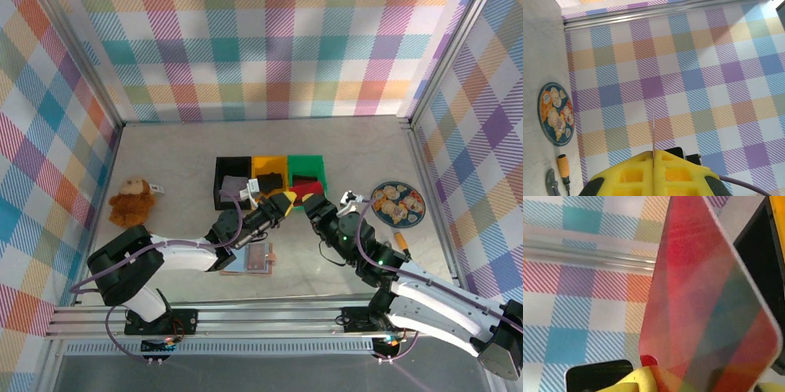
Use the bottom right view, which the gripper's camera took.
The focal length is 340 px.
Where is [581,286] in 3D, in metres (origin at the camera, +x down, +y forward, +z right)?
(-0.022, 0.909, -0.183)

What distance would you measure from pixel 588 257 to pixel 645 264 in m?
0.15

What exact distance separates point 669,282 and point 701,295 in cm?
2.2

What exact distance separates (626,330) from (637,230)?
0.25 metres

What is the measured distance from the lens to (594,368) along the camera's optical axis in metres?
0.22

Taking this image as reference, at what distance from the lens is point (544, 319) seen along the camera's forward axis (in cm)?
84.4

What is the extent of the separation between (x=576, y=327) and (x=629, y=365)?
649mm

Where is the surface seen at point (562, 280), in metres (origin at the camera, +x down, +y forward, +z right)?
(-0.035, 0.903, -0.230)

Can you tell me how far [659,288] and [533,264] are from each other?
85.7cm

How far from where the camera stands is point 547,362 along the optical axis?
799 millimetres

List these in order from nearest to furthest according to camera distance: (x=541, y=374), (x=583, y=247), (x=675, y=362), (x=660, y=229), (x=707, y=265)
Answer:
(x=707, y=265) < (x=675, y=362) < (x=541, y=374) < (x=660, y=229) < (x=583, y=247)

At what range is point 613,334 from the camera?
2.840 ft

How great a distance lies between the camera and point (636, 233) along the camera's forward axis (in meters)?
0.87

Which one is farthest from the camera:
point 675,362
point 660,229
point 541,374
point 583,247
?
point 583,247

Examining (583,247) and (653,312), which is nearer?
(653,312)

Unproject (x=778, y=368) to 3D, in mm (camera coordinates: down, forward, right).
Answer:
(89, 400, 148)

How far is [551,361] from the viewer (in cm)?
80.1

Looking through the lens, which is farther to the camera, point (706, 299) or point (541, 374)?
point (541, 374)

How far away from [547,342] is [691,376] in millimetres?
778

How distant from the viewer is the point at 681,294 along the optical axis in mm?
91

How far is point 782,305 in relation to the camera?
1.453ft

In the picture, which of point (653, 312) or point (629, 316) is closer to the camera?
point (653, 312)

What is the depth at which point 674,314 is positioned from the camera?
0.10 meters
